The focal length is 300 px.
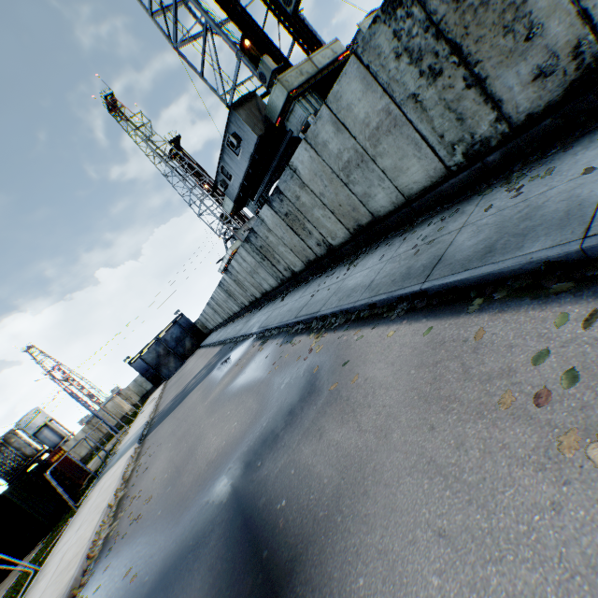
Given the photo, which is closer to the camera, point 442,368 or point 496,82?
point 442,368

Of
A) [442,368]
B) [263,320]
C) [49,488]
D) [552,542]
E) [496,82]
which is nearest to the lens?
[552,542]

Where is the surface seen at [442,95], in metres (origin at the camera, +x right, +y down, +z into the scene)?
(2.46, -3.48, 5.12)

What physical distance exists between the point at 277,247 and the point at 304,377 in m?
8.38

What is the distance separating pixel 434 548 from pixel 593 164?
14.2ft

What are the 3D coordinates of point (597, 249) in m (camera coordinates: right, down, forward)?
(2.57, -0.43, 2.58)

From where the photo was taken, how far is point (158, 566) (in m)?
4.45

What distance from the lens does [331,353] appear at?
18.5 feet

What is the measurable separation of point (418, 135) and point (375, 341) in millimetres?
4204

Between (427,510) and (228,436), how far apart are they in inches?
203

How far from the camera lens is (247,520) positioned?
365cm

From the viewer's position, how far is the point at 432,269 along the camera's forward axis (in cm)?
459

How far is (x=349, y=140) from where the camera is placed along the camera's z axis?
22.7 feet

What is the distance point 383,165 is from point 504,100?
2522 millimetres

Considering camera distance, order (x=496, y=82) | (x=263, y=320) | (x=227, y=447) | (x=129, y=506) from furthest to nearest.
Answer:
(x=263, y=320), (x=129, y=506), (x=227, y=447), (x=496, y=82)

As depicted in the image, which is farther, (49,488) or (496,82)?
(49,488)

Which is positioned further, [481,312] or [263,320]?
[263,320]

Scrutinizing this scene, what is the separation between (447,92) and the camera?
199 inches

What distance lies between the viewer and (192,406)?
1260 cm

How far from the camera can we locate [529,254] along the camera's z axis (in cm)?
310

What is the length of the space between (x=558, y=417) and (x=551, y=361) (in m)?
0.50

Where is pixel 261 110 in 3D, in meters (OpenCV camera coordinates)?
(-1.83, -9.13, 14.49)

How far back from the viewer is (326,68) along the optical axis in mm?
13875
